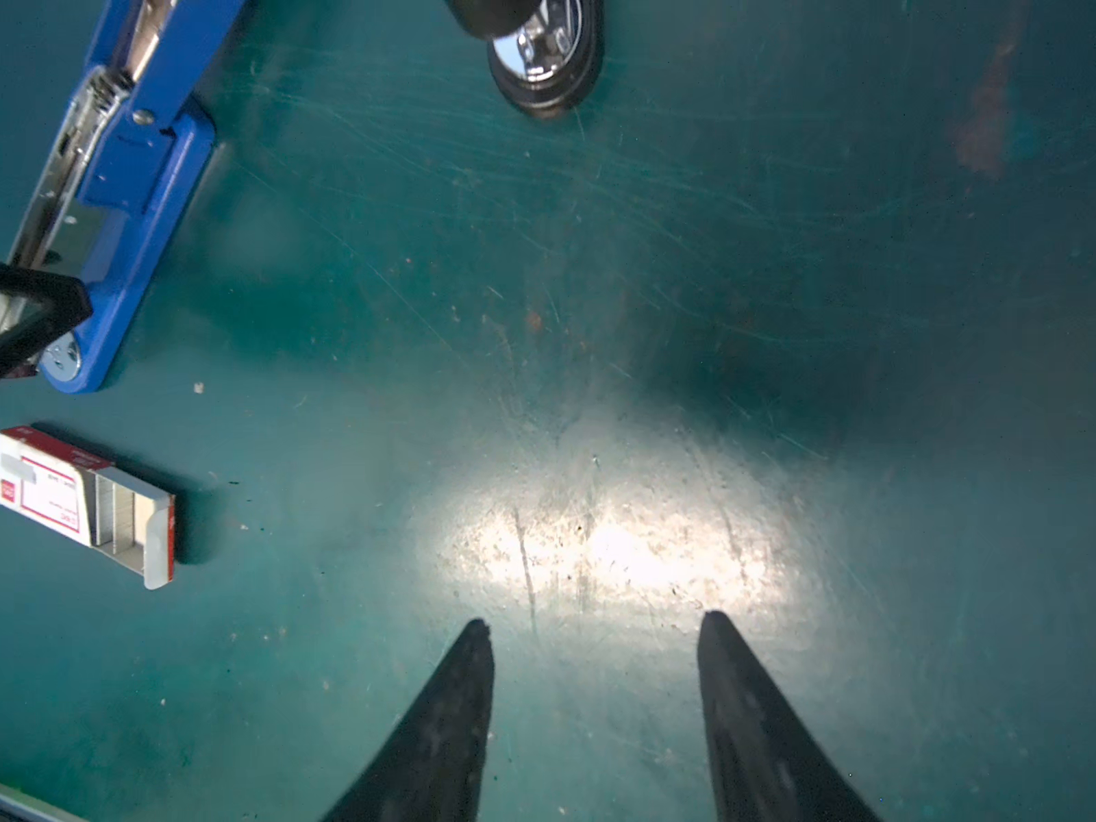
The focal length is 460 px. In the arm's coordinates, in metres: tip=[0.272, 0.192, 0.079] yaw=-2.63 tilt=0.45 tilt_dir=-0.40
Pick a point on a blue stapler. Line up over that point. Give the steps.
Blue stapler: pixel (133, 141)
Where the gripper would land: (638, 506)
Gap right in the image ≈ -0.189 m
Gap up in the image ≈ 0.122 m
Image right, in the arm's axes = (cos(yaw), sin(yaw)) = (cos(-2.63), sin(-2.63)) = (-0.872, -0.490)
Image up, in the arm's axes = (-sin(yaw), cos(yaw)) = (0.490, -0.872)
Move = gap right × image right + gap up × image up = -0.189 × (-0.872, -0.490) + 0.122 × (0.490, -0.872) = (0.225, -0.014) m
New position = tip + move = (0.272, 0.192) + (0.225, -0.014) = (0.497, 0.178) m
Distance to move = √(0.225² + (-0.014)²) = 0.225 m
Already lined up (within 0.02 m)? 0.225 ≥ 0.02, so no
